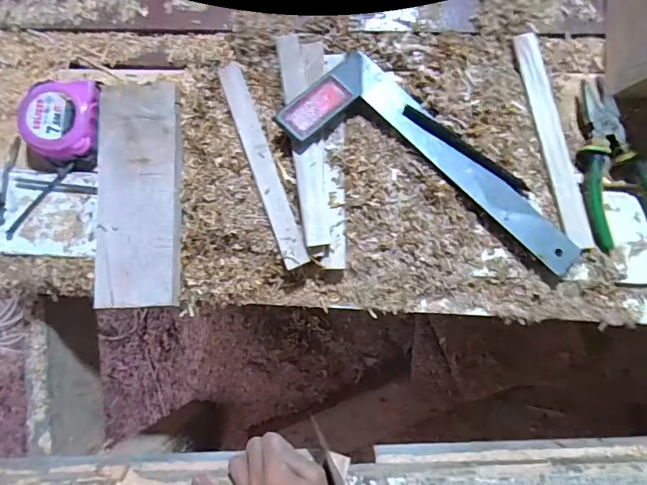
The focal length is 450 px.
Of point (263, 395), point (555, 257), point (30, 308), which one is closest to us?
point (555, 257)

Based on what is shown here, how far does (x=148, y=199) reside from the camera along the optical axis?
1.437 ft

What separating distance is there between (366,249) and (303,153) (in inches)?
4.47

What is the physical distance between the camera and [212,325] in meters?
0.892

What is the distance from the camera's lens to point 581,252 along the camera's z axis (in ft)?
1.447

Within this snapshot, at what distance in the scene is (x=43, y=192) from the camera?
0.467 m

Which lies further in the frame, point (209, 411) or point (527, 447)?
point (209, 411)

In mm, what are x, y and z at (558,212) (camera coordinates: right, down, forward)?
(236, -30, 447)

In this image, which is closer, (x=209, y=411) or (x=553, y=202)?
(x=553, y=202)

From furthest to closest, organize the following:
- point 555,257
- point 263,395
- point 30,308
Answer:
point 263,395
point 30,308
point 555,257

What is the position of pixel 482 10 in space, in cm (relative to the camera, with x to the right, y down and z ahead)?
(16.5, -24.1, 46.5)

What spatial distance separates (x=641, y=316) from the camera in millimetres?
444

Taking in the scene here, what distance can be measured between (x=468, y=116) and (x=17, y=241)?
1.588ft

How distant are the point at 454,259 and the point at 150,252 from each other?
300 millimetres

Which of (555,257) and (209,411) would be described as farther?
(209,411)

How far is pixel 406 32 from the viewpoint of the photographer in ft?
1.543

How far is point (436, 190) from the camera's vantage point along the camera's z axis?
0.453 metres

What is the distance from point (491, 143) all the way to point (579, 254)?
140 mm

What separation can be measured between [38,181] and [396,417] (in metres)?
0.757

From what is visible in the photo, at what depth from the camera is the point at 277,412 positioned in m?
0.879

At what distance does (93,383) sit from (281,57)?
0.467 m

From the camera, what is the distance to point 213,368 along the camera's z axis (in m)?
0.881

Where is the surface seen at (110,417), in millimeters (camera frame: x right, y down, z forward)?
(-485, 400, 1017)
